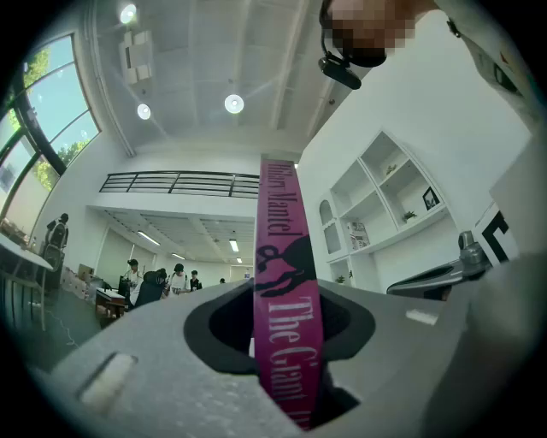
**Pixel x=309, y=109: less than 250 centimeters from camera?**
no

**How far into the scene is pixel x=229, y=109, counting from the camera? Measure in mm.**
About 2754 millimeters from the camera.

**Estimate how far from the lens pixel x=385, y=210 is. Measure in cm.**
Somewhere near 82.0 centimeters.

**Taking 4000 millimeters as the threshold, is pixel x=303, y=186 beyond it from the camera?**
no

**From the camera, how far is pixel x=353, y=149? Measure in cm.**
Close to 119.5 centimeters.

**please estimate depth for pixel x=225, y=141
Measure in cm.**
Somewhere near 377.1 centimeters.

